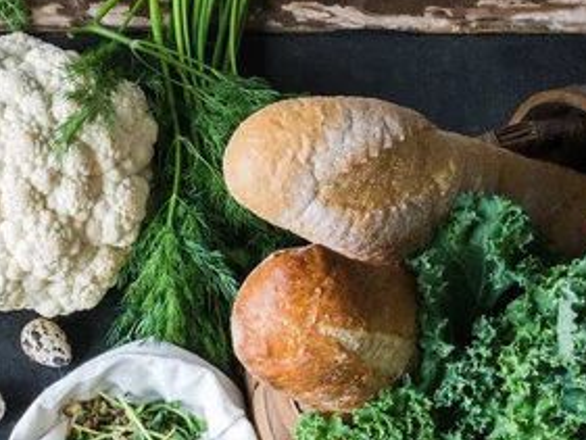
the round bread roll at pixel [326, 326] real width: 9.4 cm
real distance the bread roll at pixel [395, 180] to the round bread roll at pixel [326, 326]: 9.3 cm
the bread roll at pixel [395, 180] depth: 96.3 cm
